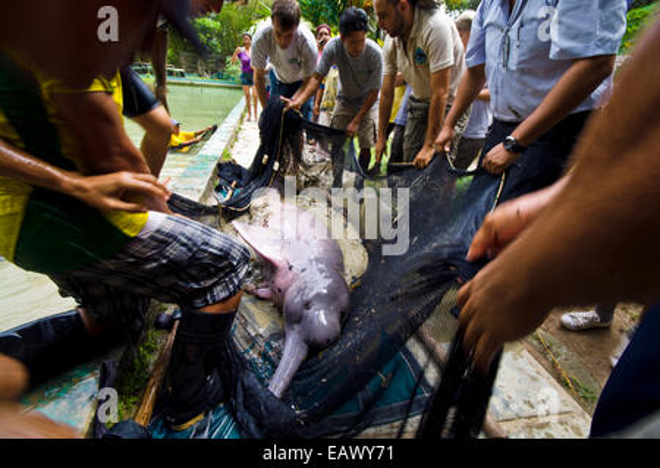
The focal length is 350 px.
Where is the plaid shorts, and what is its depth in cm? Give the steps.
Location: (160, 272)
Edges: (60, 294), (248, 251)
Size in the image = sqrt((248 - 60)**2 + (294 - 251)**2) = 193 px
True size ~ 55.2 cm
Depth = focal length * true size / size in the image = 350 * 55.2 / 193 = 100.1 cm
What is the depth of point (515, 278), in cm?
51.8
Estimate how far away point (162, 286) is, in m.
1.00
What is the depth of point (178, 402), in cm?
110.6
